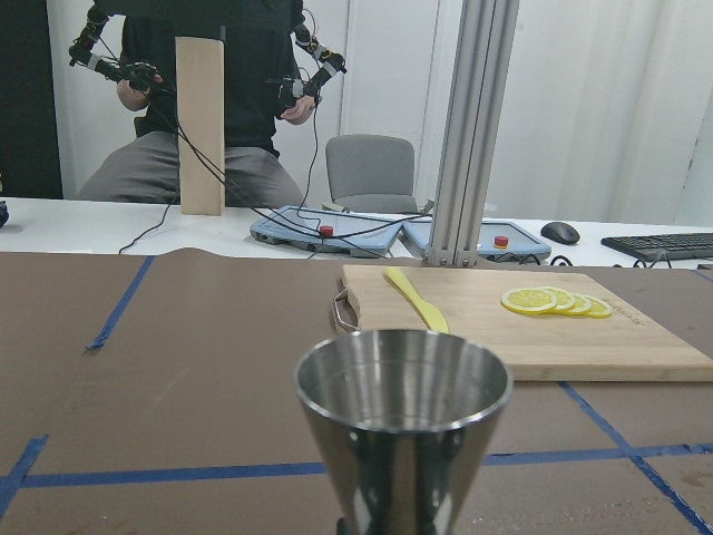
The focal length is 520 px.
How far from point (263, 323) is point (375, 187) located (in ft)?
5.738

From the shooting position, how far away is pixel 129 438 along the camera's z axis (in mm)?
343

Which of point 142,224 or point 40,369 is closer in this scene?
point 40,369

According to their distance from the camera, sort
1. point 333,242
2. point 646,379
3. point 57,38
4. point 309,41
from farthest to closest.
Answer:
1. point 57,38
2. point 309,41
3. point 333,242
4. point 646,379

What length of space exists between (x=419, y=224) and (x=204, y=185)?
51.5 centimetres

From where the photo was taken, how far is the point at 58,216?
1147mm

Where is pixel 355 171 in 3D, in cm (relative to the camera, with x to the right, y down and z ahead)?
(-0.5, -40.9, 213.5)

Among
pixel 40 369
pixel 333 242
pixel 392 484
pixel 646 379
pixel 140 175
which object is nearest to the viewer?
pixel 392 484

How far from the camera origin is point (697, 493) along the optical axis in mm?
337

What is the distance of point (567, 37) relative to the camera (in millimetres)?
2554

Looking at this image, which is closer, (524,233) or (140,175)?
(524,233)

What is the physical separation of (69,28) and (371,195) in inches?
55.76

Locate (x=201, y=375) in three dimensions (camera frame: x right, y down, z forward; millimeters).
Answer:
(-127, 85, 421)

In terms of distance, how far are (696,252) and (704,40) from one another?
4.452 feet

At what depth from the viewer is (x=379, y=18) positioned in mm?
2368

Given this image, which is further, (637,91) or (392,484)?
(637,91)

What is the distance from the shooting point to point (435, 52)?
246.6 centimetres

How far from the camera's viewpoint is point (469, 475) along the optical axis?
0.394ft

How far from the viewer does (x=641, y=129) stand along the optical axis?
2.387 metres

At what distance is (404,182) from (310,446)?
1.999 m

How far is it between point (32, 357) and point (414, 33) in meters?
2.377

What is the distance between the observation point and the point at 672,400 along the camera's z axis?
44.2 centimetres

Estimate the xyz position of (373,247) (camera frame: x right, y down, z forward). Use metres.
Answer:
(0.033, -0.045, 1.033)
